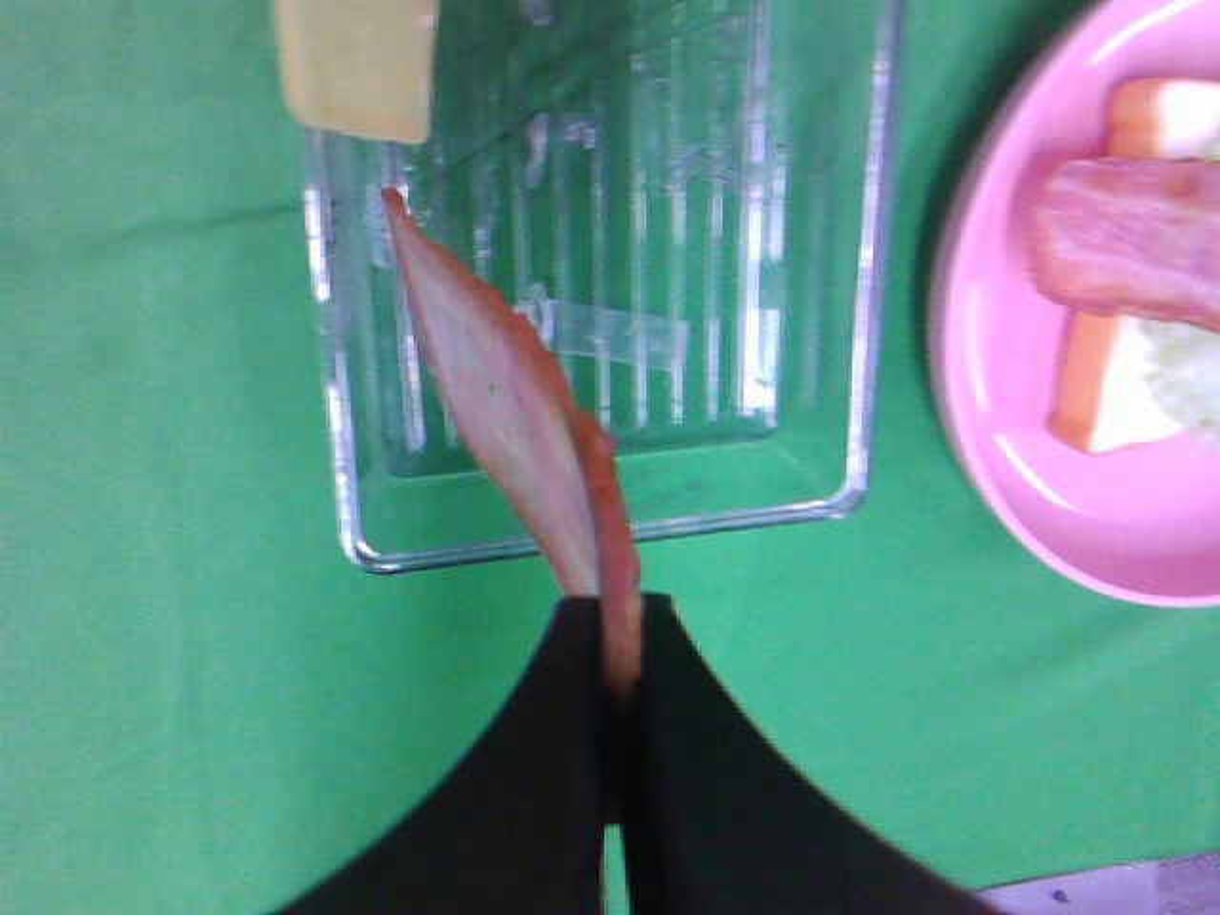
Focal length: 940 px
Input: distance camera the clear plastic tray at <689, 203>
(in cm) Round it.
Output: approx. 26 centimetres
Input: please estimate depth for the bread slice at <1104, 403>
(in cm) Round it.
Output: approx. 28 centimetres
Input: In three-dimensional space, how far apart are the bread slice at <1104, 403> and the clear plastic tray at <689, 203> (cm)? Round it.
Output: approx. 14 centimetres
